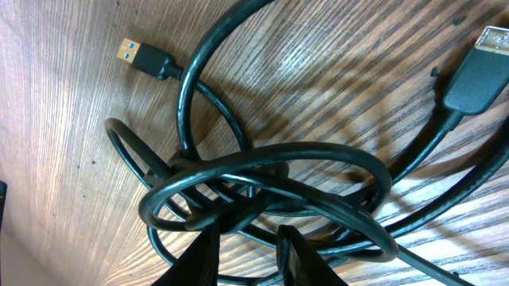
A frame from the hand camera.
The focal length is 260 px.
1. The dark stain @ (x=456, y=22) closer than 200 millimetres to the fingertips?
Yes.
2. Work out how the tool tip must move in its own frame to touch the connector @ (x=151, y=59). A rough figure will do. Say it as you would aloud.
Left: fifty-four millimetres, up: fifty-four millimetres and forward: seventy-two millimetres.
